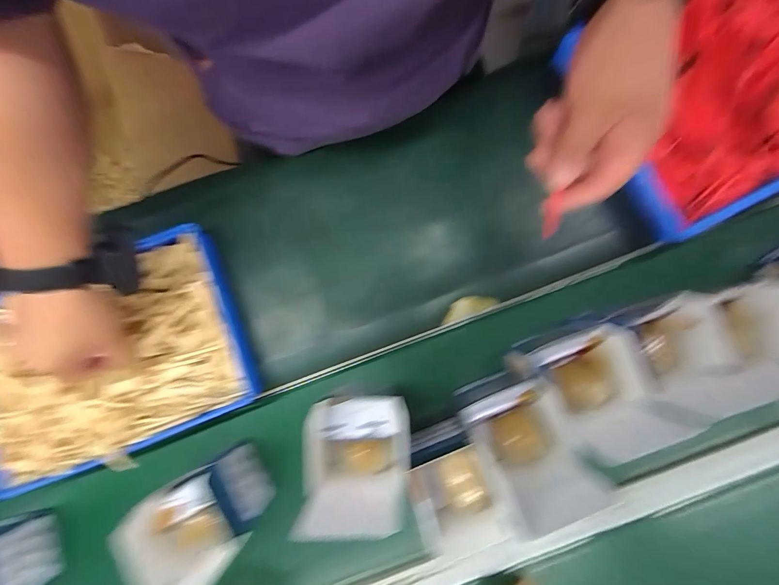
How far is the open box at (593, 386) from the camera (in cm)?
34.9
